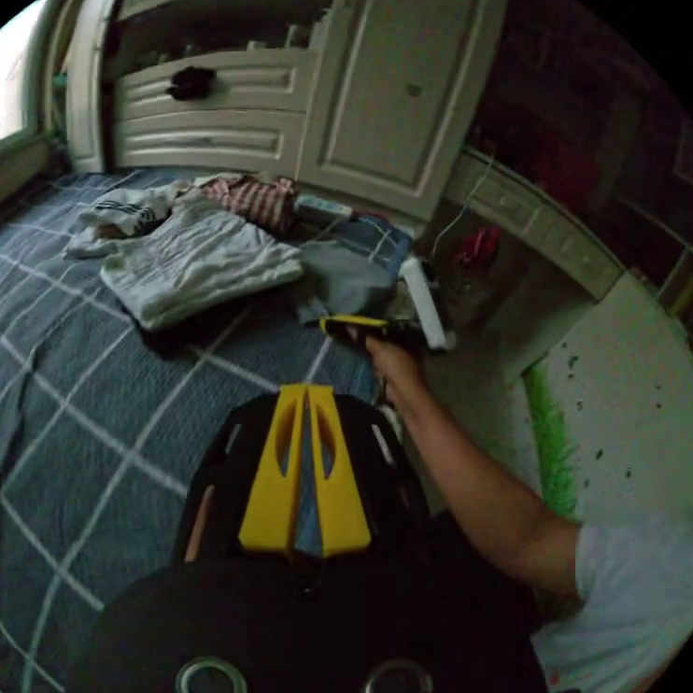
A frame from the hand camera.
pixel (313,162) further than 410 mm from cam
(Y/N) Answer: Y
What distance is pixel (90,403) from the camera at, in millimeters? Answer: About 288 mm
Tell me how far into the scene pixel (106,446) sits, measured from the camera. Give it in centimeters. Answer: About 26.1 cm
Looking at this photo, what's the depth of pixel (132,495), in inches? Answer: About 9.3 in
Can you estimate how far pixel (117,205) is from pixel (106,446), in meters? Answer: About 0.676 m
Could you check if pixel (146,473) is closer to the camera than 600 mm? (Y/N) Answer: Y
